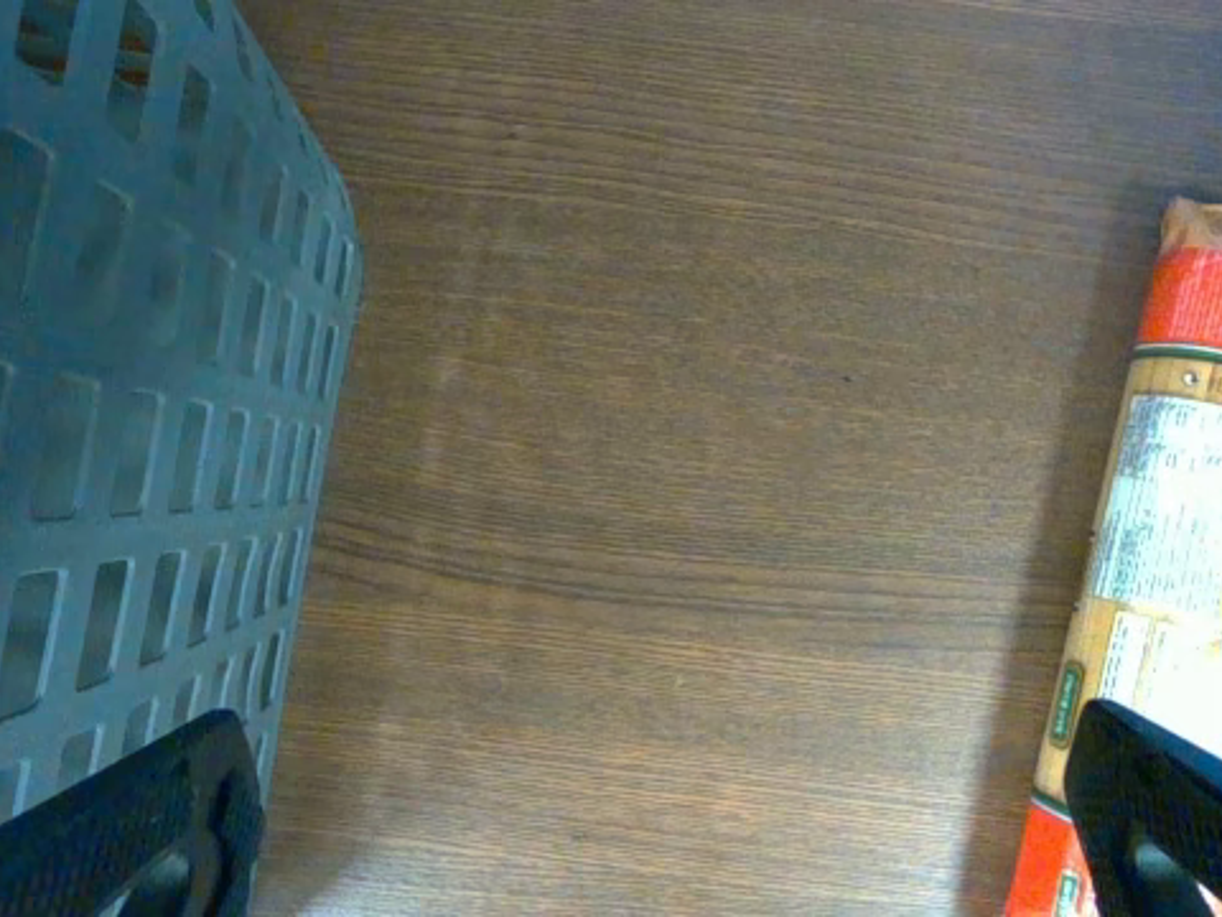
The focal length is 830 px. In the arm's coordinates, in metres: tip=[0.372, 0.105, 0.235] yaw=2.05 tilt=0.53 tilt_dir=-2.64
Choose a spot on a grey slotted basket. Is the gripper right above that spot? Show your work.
Grey slotted basket: pixel (108, 240)
Spot straight below the gripper: (673, 586)
Offset right in the image ≈ -0.121 m
Offset up in the image ≈ 0.086 m
Image right, in the arm's axes = (cos(yaw), sin(yaw)) = (cos(2.05), sin(2.05)) = (-0.461, 0.887)
Image up, in the arm's axes = (-sin(yaw), cos(yaw)) = (-0.887, -0.461)
Move = offset right × image right + offset up × image up = -0.121 × (-0.461, 0.887) + 0.086 × (-0.887, -0.461) = (-0.021, -0.147) m
Target = tip + move = (0.372, 0.105) + (-0.021, -0.147) = (0.351, -0.042) m
Distance to move = √((-0.021)² + (-0.147)²) = 0.148 m
Lined up (within 0.02 m)? 0.148 ≥ 0.02, so no
